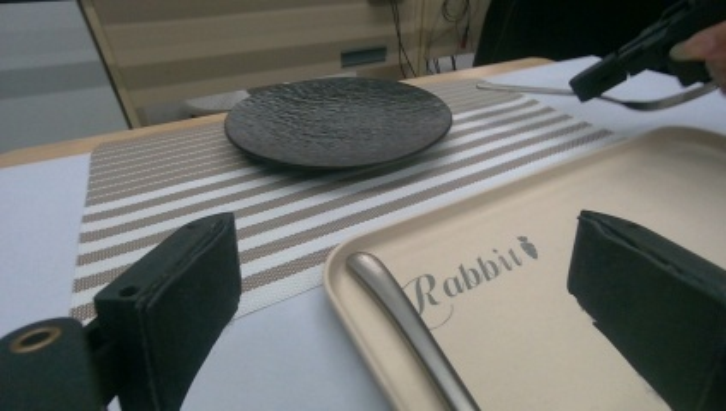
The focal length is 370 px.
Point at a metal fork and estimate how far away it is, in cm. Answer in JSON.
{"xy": [644, 105], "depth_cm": 40.1}
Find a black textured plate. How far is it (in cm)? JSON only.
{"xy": [339, 122], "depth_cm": 36.2}
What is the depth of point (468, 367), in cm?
16.0
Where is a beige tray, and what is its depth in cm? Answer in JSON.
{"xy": [535, 362], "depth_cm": 16.2}
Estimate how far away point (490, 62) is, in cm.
146.0
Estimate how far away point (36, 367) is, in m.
0.047
